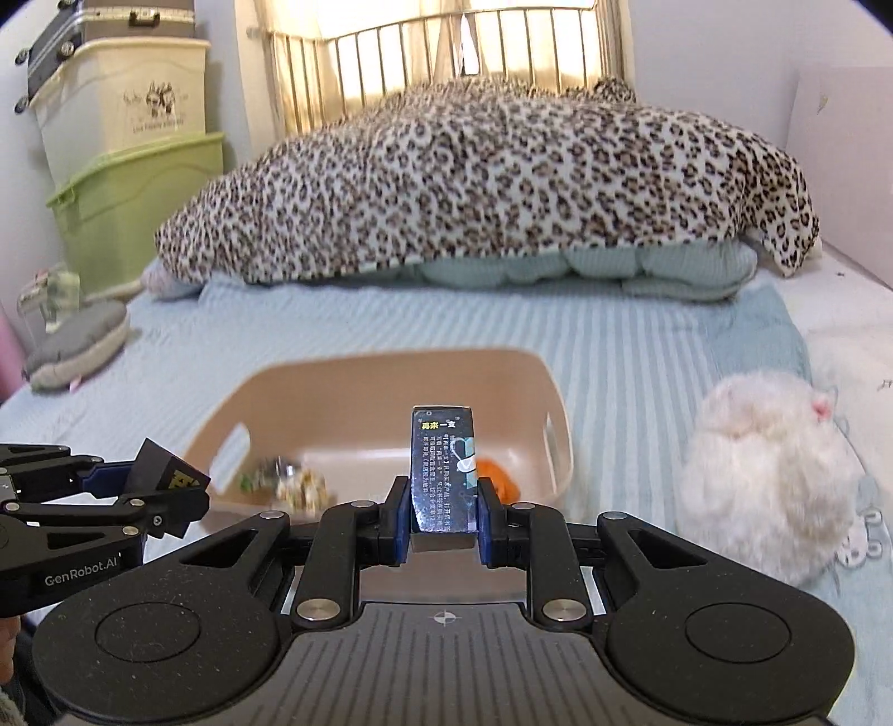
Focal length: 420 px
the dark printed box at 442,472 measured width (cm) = 2.0
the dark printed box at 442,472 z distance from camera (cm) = 12.9
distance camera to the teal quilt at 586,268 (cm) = 76.0
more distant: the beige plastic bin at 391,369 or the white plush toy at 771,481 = beige plastic bin
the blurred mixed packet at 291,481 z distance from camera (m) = 0.380
